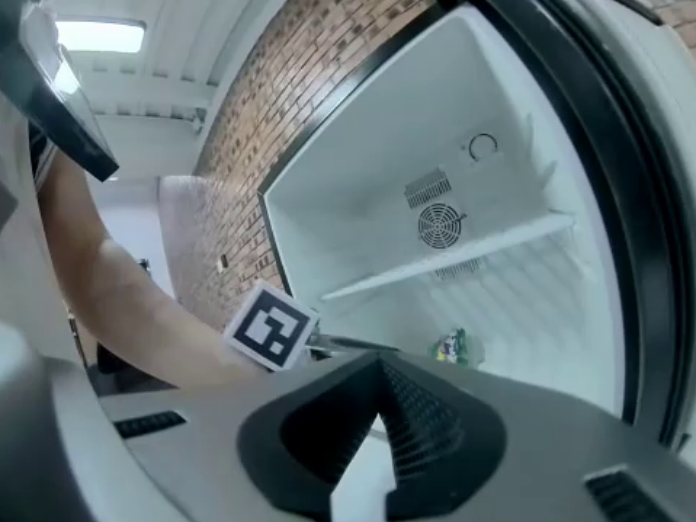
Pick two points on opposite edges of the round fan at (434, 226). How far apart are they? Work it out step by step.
True size ≈ 7.7 cm
Endpoints: (419, 226), (461, 226)
Apparent size = 461 - 419 = 42 px
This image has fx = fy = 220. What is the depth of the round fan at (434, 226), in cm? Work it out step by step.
Depth = focal length * true size / apparent size = 220 * 7.7 / 42 = 40.3 cm
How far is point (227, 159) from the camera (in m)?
1.223
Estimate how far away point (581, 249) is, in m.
0.143
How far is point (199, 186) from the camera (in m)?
1.645
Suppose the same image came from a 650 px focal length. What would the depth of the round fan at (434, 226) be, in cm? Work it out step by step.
Depth = focal length * true size / apparent size = 650 * 7.7 / 42 = 119.2 cm
